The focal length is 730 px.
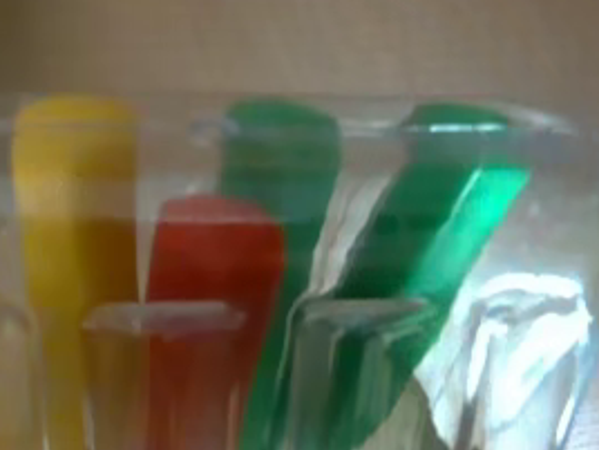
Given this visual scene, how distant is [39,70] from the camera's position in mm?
160

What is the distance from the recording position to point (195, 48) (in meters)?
0.167

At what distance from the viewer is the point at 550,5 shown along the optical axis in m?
0.184

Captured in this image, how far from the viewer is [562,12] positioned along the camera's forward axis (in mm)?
185

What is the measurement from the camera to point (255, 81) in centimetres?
17.3

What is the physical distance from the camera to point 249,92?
17.4 cm

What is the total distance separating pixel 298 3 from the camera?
0.556 feet

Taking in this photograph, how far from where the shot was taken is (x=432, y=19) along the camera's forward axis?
17.8 cm

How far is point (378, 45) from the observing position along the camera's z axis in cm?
17.7
